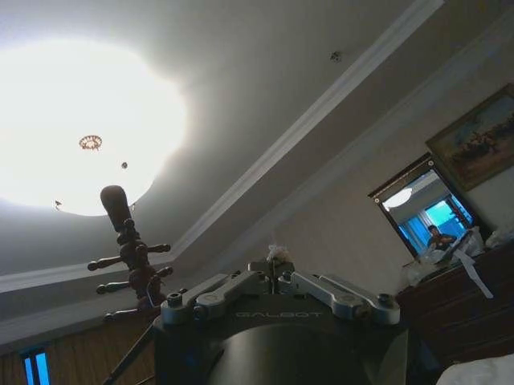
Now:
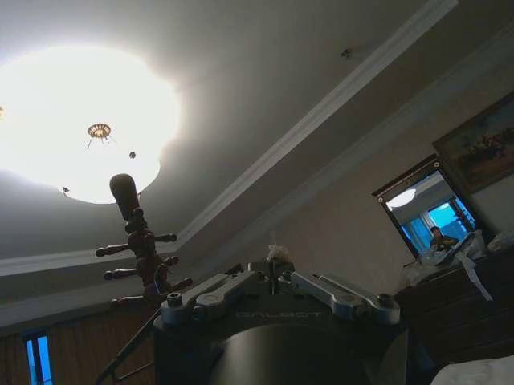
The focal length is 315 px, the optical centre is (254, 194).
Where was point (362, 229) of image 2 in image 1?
[360, 231]
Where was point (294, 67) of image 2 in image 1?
[284, 72]
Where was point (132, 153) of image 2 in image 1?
[124, 164]
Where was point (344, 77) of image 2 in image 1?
[334, 80]
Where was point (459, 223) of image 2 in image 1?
[457, 220]
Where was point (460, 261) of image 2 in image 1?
[459, 259]
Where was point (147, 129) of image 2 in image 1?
[139, 139]
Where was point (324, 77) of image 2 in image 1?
[314, 80]
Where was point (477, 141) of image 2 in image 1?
[470, 138]
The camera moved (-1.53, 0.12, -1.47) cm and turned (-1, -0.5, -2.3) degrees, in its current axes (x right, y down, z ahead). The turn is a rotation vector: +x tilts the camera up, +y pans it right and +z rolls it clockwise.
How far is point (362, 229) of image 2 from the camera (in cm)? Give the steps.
In image 1: (360, 231)
Lens distortion: small
With the camera's turn undone = (360, 231) rotated by (1, 0.5, 2.3) degrees = (361, 230)
Disparity in x = 361 - 362 = -1 px, too small to triangulate
Estimated depth ~ 364.3 cm
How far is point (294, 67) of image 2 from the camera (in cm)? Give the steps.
In image 1: (284, 72)
Lens distortion: small
With the camera's turn undone = (284, 72) rotated by (1, 0.5, 2.3) degrees = (292, 67)
Disparity in x = 292 - 294 = -2 px, too small to triangulate
Estimated depth ~ 231.1 cm
